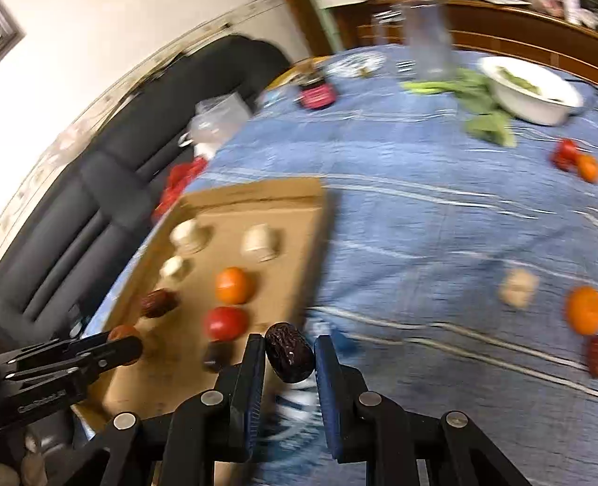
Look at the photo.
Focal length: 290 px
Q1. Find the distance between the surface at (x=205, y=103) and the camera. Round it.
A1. 86 centimeters

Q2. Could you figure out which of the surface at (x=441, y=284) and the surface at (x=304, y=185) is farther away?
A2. the surface at (x=304, y=185)

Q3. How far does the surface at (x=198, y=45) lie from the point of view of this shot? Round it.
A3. 109 centimeters

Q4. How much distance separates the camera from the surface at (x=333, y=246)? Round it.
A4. 27 centimeters

